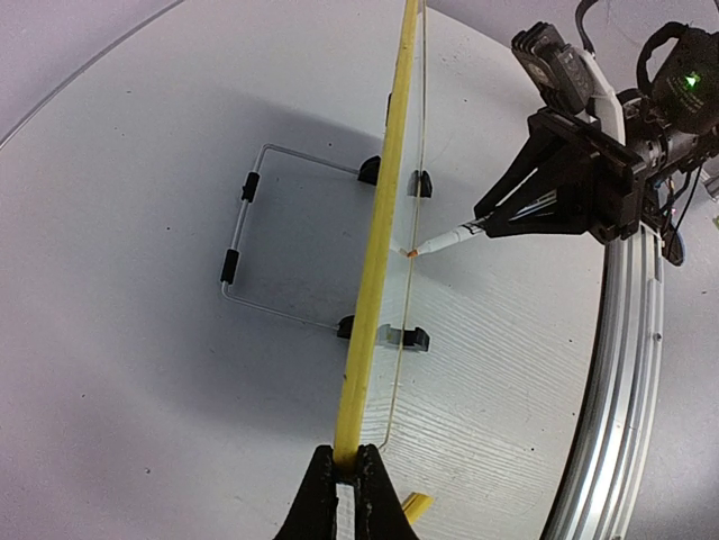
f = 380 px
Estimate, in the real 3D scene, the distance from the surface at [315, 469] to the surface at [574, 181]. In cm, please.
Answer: about 22.2 centimetres
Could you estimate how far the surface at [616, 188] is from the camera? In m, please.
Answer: about 0.197 metres
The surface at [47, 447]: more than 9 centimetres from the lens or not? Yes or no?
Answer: yes
